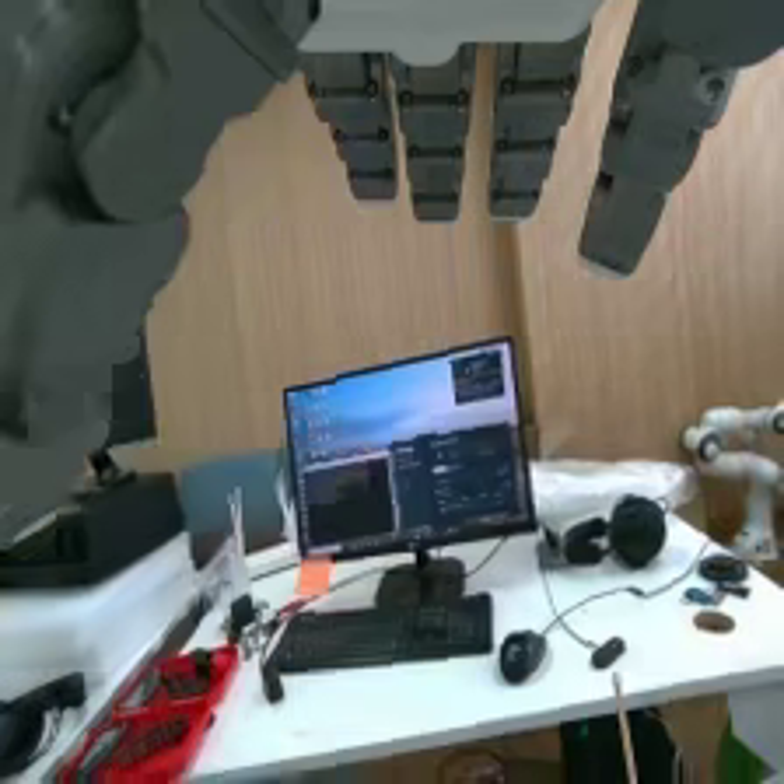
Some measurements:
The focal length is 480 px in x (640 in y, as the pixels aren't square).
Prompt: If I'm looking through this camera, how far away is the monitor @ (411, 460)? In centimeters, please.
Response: 108.2

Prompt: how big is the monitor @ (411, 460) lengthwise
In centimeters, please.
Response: 52.8

